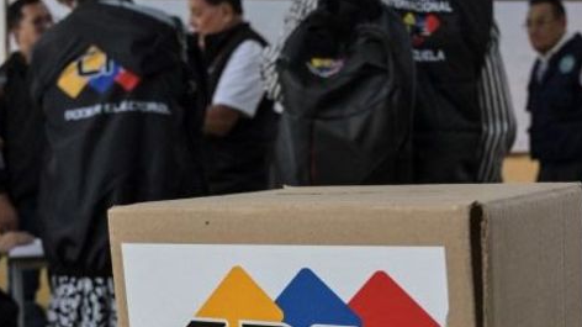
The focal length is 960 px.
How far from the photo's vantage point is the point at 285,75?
192 cm

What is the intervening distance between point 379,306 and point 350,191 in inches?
8.3

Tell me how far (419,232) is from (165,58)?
1.56 metres

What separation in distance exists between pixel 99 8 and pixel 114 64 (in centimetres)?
15

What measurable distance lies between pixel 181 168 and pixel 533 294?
57.9 inches

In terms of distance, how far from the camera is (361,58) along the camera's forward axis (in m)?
1.85

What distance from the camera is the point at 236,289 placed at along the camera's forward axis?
0.68 m

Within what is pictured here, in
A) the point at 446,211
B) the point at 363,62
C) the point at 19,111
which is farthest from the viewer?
the point at 19,111

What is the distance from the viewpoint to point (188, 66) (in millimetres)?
2179

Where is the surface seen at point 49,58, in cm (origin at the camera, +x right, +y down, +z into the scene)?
(-53, -23, 213)

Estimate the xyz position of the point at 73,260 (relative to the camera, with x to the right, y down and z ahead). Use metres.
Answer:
(-0.47, 0.21, 2.06)

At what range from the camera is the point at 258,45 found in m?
2.94

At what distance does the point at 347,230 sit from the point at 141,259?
18cm

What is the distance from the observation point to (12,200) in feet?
9.11

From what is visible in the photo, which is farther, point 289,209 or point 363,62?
point 363,62

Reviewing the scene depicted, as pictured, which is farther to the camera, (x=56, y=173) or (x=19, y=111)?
(x=19, y=111)

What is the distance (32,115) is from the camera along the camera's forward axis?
2496 mm

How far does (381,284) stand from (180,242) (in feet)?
0.54

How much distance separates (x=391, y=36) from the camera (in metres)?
1.86

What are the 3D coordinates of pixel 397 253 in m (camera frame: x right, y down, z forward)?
(0.07, 0.06, 0.61)

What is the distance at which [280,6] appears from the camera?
20.2 feet

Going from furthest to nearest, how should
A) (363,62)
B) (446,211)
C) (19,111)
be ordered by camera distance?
(19,111)
(363,62)
(446,211)

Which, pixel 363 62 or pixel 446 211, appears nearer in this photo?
pixel 446 211
